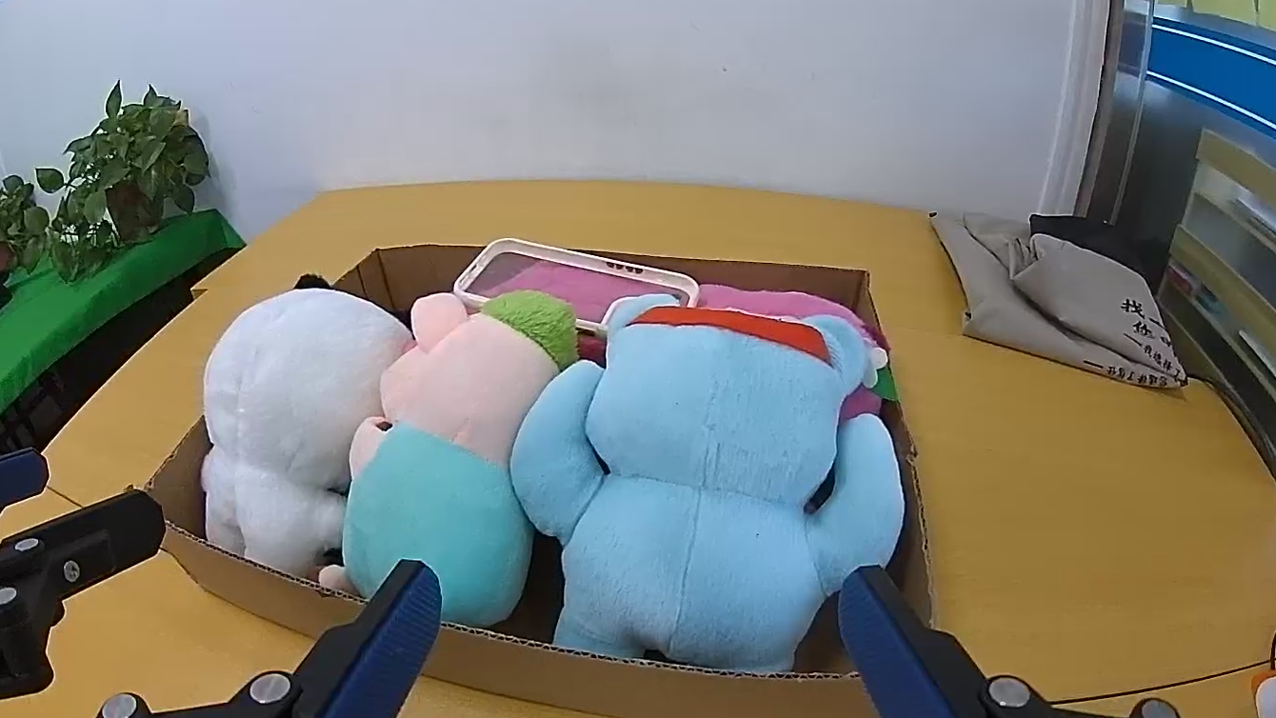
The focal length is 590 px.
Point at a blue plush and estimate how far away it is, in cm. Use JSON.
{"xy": [694, 556], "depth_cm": 23.2}
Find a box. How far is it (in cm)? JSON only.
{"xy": [509, 660], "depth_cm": 23.0}
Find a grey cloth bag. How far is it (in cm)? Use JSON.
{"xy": [1054, 299], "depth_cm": 51.1}
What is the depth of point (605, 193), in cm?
85.4
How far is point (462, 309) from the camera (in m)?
0.298
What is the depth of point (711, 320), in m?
0.264
